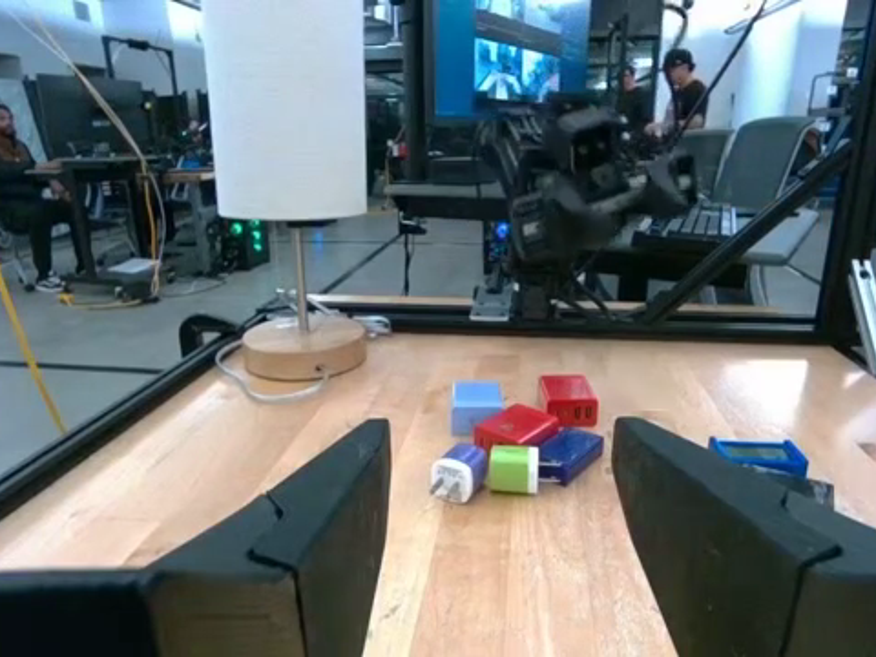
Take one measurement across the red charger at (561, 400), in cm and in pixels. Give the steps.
Real span: about 4.9 cm
Endpoints: (539, 400), (597, 400)
Apparent span = 597 - 539 = 58 px
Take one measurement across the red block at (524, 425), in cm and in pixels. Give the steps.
Real span: about 6.6 cm
Endpoints: (476, 429), (558, 423)
Apparent span = sqrt((558 - 476)^2 + (429 - 423)^2) = 82 px
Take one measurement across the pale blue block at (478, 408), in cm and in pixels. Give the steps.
Real span: about 4.3 cm
Endpoints: (451, 408), (502, 408)
Apparent span = 502 - 451 = 51 px
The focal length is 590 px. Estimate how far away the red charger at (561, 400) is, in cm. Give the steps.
Depth = focal length * real span / apparent span = 590 * 4.9 / 58 = 49.8 cm
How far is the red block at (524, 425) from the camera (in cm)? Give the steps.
Depth = focal length * real span / apparent span = 590 * 6.6 / 82 = 47.5 cm
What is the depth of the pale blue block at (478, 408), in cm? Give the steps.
Depth = focal length * real span / apparent span = 590 * 4.3 / 51 = 49.7 cm
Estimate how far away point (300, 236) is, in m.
0.636
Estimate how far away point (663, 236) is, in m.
0.943
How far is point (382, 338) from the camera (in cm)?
76.3
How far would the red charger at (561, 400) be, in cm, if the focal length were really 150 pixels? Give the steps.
Depth = focal length * real span / apparent span = 150 * 4.9 / 58 = 12.7 cm
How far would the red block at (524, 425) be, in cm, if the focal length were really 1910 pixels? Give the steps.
Depth = focal length * real span / apparent span = 1910 * 6.6 / 82 = 153.7 cm
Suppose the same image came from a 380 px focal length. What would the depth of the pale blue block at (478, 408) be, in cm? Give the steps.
Depth = focal length * real span / apparent span = 380 * 4.3 / 51 = 32.0 cm
